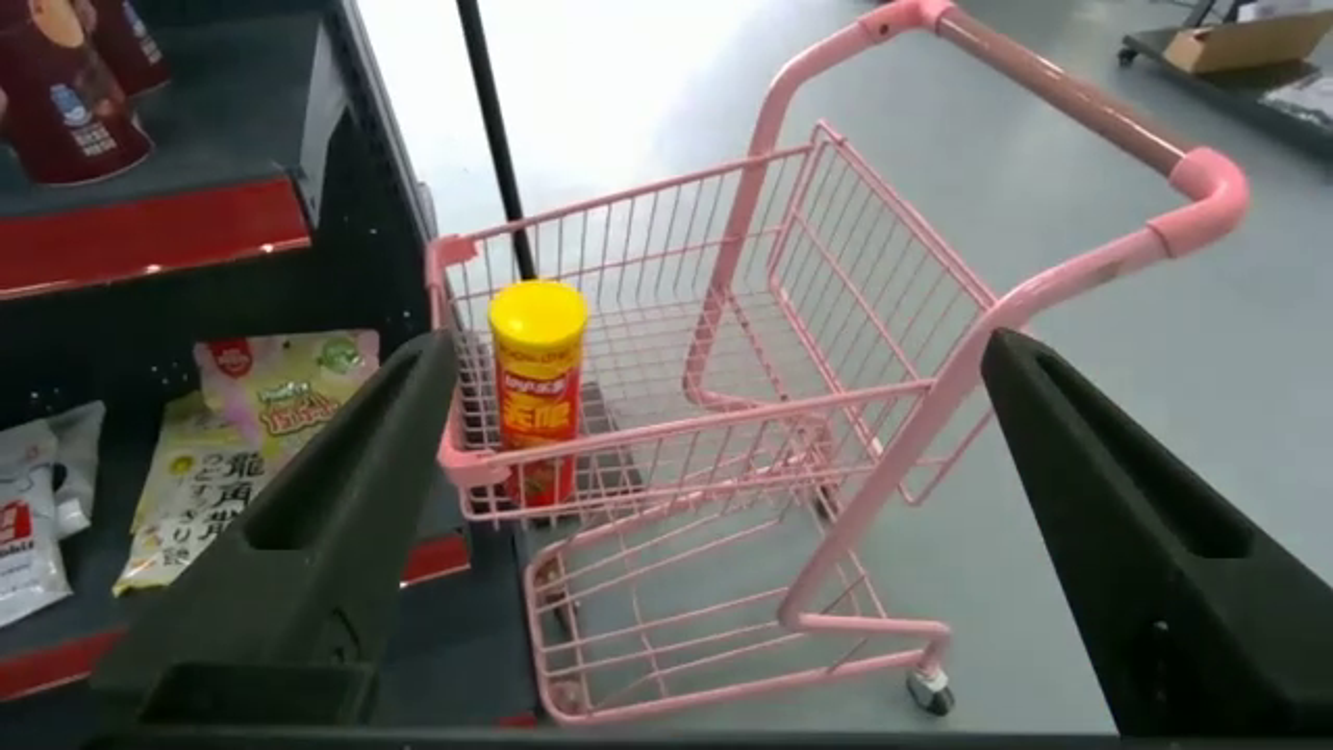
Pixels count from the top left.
For my lab report, what is the width of the yellow lid?
Answer: About 6.9cm
For this image, determine the depth of the yellow lid.
Answer: About 48.7cm
depth check: the red can at (76, 136) vs the cart, which is farther
Answer: The cart
What's the as-the-crow-flies distance from the cart at (688, 580) to the red can at (76, 136)?
Answer: About 102.0cm
